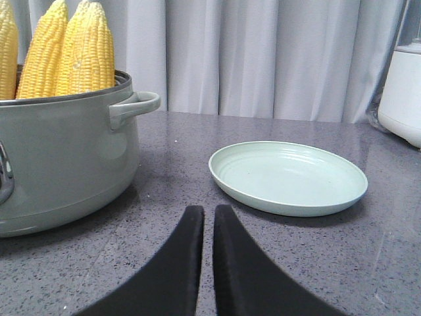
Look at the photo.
[request] Should the jaws be shifted right to match up with the green plate @ 290,177?
a. No b. Yes
[reply] b
[request] Is the pot @ 59,158 left or right of the gripper, and by how much?
a. right: 12.8 centimeters b. left: 12.8 centimeters
[reply] b
[request] Say the depth of the green plate @ 290,177.
a. 91.1 centimeters b. 44.7 centimeters c. 185.7 centimeters d. 378.6 centimeters
[reply] b
[request] Tell me how much farther the gripper must advance to line up with the pot @ 59,158.
a. 16.2 centimeters b. 9.9 centimeters
[reply] a
